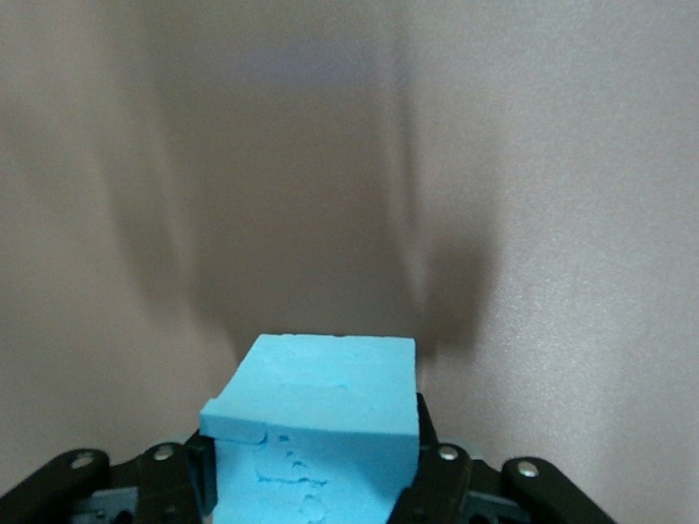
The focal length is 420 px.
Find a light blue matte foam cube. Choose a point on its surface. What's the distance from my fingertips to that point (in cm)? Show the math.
Where the fingertips would meet: at (326, 426), depth ≈ 16.4 cm
Light blue matte foam cube: at (311, 425), depth ≈ 11.2 cm
Forward = object depth - fingertip depth = 11.2 - 16.4 = -5.2 cm
Right of the fingertips ≈ -0.1 cm
Down from the fingertips ≈ -2.0 cm
Total distance = √(forward² + right² + down²) = √((-5.2)² + (-0.1)² + (-2.0)²) = 5.6 cm
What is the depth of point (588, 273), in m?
0.141
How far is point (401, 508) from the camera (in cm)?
8.6
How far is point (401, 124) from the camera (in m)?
0.139
